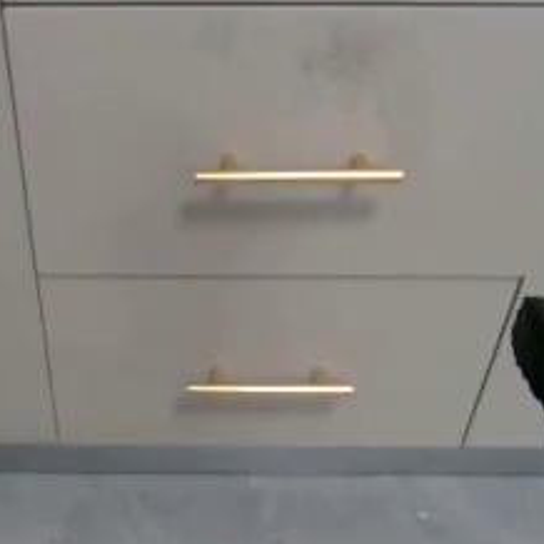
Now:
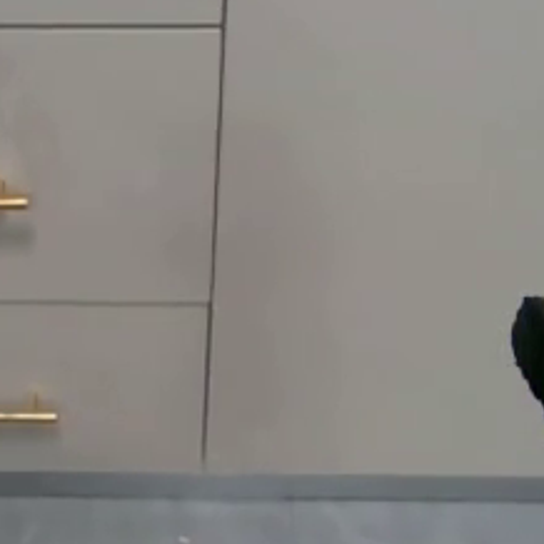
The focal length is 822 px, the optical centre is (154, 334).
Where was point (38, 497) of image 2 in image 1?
[275, 472]
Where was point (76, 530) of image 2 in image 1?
[320, 503]
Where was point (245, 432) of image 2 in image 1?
[496, 411]
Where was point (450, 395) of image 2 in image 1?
out of view
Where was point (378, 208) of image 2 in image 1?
out of view
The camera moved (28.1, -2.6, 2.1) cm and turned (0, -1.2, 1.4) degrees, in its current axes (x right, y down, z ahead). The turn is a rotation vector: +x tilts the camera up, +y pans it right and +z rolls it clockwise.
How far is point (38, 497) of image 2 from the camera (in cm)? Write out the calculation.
In image 1: (275, 472)
Lens distortion: small
Without the rotation = (275, 472) rotated by (0, 1.2, -1.4) degrees = (296, 469)
Shift in x = 296 - 38 = 258 px
Pixels from centre = 296 - 154 = 142 px
Depth = (focal length * move right - pixels from centre * move ahead) / shift = (822 * 28.1 - 142 * 2.1) / 258 = (23098.2 - 298.2) / 258 = 22800 / 258 = 88.4 cm
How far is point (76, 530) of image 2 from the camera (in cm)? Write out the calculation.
In image 1: (320, 503)
Lens distortion: small
Without the rotation = (320, 503) rotated by (0, 1.2, -1.4) degrees = (342, 499)
Shift in x = 342 - 76 = 266 px
Pixels from centre = 342 - 154 = 188 px
Depth = (focal length * move right - pixels from centre * move ahead) / shift = (822 * 28.1 - 188 * 2.1) / 266 = (23098.2 - 394.8) / 266 = 22703.4 / 266 = 85.4 cm
